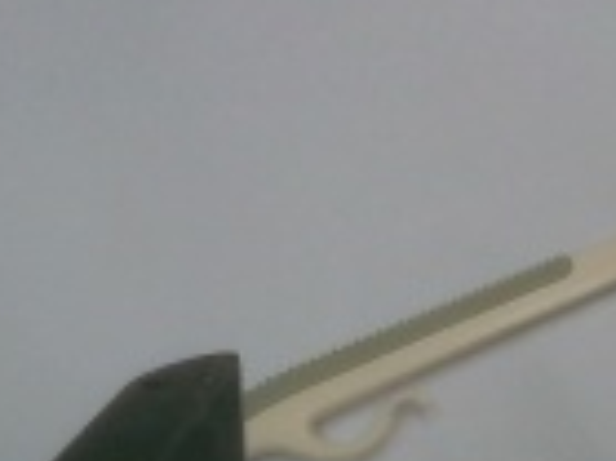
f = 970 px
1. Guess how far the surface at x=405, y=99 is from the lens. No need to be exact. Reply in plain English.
Depth: 10 inches.
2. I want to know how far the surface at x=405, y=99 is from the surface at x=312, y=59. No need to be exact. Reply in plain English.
Close to 1 inch.
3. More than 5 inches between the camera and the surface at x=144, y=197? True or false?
True.
